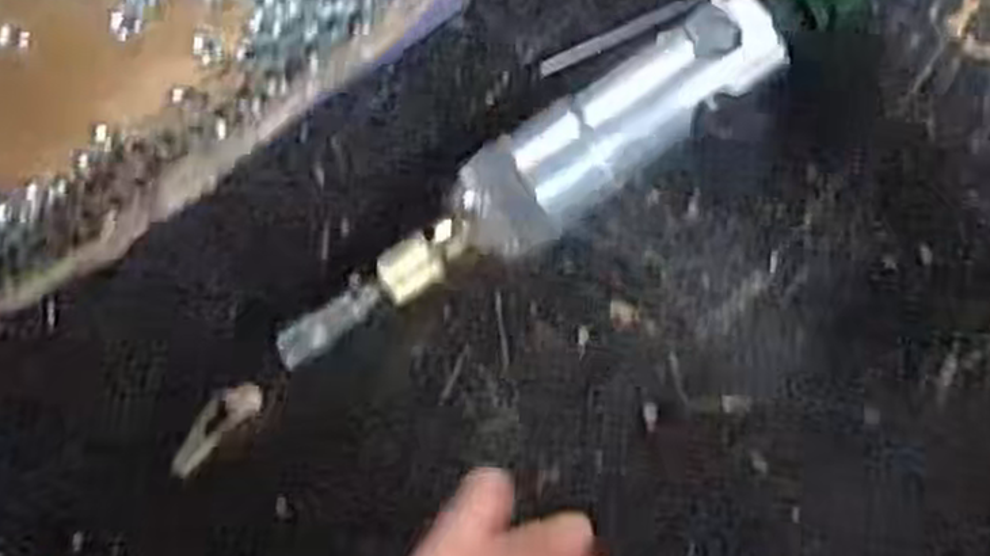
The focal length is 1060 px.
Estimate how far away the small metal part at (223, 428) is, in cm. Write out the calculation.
Opposite edges: (171, 475), (265, 392)
Real size ≈ 5.1 cm
Size in pixels = √((265 - 171)² + (475 - 392)²) = 125 px
Depth = focal length × real size / size in pixels = 1060 × 5.1 / 125 = 43.2 cm
